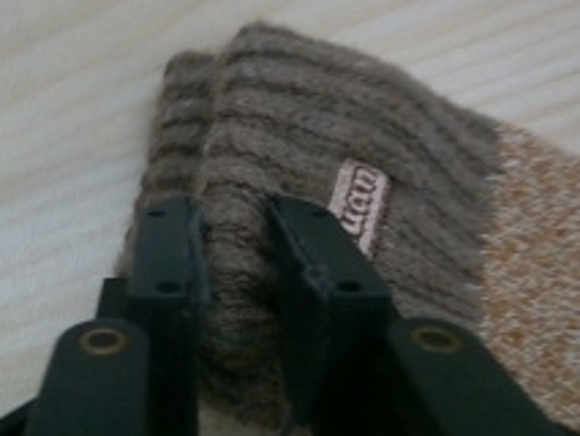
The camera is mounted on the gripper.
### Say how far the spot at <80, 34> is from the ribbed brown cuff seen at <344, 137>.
Approx. 8.3 cm

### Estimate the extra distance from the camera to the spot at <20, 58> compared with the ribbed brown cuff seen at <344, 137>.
Approx. 2.7 cm

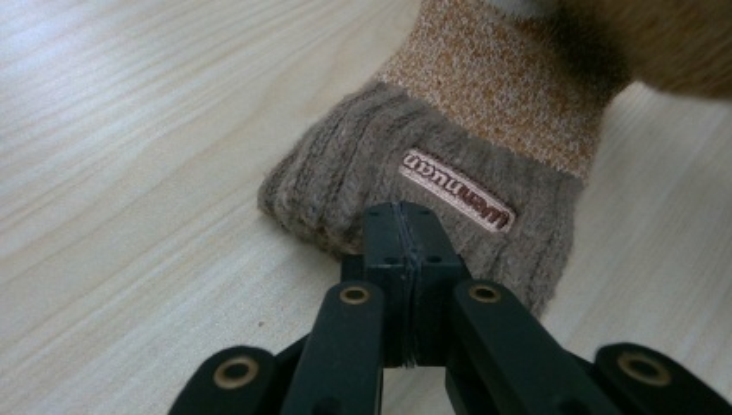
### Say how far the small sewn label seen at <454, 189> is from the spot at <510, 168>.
Approx. 3.0 cm

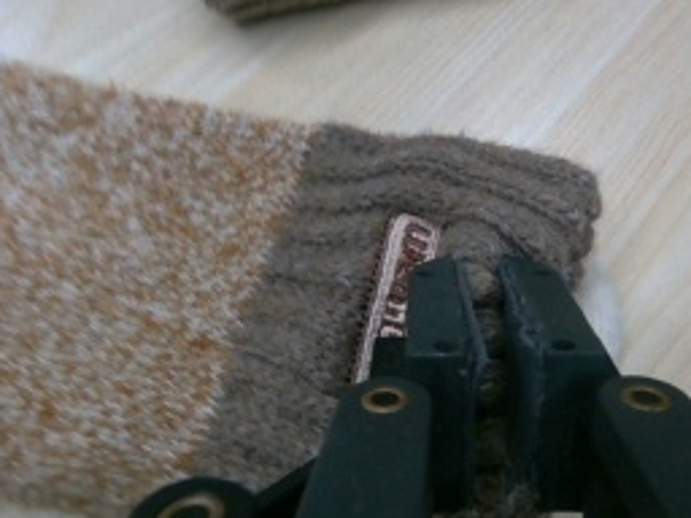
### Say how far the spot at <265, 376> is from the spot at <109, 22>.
Approx. 14.8 cm

